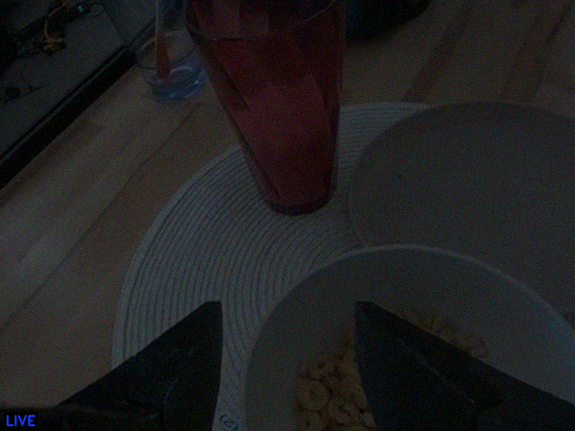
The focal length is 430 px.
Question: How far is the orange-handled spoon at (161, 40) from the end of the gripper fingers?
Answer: 38.8 cm

